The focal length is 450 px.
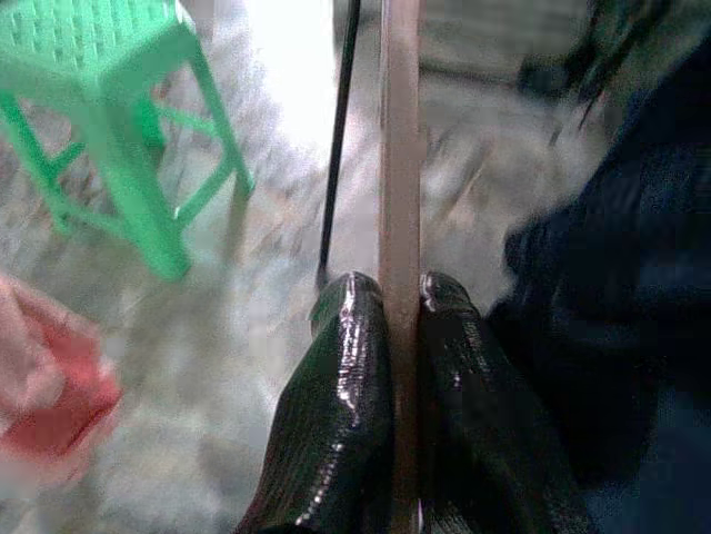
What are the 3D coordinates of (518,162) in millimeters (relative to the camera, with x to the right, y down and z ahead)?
(389, -242, 1081)

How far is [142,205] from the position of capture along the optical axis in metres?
0.722

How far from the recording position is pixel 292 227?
0.939m

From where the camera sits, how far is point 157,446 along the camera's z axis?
700 millimetres

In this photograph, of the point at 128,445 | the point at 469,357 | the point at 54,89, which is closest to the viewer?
the point at 469,357

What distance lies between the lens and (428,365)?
6.9 cm

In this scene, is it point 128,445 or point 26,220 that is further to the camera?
point 26,220

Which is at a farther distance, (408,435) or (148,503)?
(148,503)

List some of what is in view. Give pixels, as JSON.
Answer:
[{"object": "hanger", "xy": [400, 166]}]

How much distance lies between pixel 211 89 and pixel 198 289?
363 millimetres

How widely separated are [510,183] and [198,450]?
0.842m

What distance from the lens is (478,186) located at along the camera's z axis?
3.385 ft

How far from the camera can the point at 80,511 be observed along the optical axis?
0.648 metres

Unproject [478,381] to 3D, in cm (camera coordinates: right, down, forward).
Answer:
(1.7, 1.6, 6.2)

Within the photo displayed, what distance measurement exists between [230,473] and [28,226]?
2.120 ft

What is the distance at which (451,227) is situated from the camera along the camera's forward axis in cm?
96.5

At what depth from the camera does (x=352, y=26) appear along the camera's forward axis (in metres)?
0.605

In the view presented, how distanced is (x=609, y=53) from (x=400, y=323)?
1256 mm
